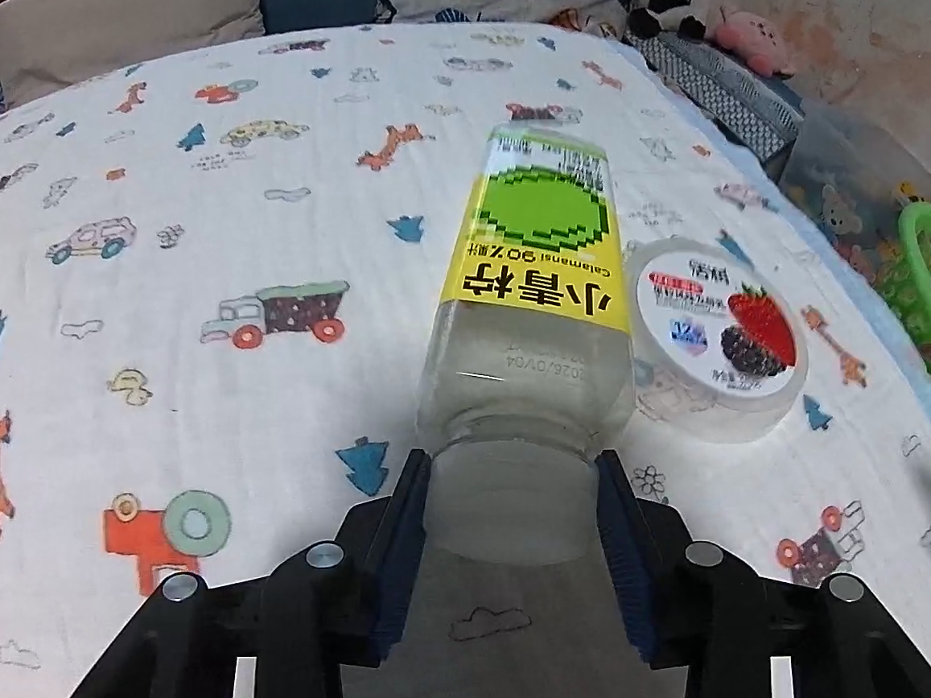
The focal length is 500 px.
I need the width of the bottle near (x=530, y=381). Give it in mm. roughly 52 millimetres
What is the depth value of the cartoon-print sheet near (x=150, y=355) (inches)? roughly 5.6 inches
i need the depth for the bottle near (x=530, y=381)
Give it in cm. roughly 11.5 centimetres
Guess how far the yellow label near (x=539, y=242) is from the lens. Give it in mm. roughly 145 millimetres
